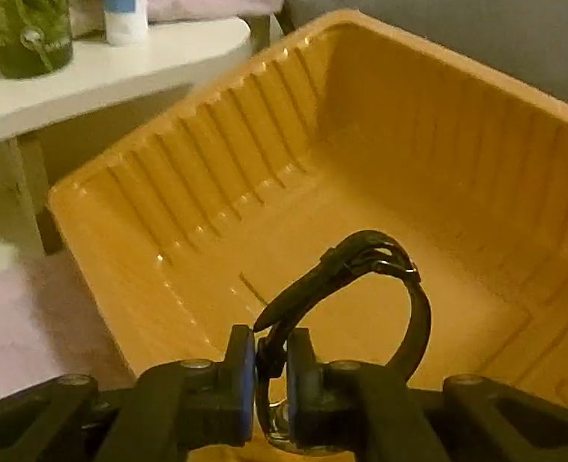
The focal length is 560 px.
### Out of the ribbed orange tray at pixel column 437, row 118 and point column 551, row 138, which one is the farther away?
ribbed orange tray at pixel column 437, row 118

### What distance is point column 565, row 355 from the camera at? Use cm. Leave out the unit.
21.7

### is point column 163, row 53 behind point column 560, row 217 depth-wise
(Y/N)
Y

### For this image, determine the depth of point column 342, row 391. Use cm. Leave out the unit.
10.0

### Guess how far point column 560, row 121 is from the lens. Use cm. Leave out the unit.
22.4

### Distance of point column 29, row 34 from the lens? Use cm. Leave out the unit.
26.9

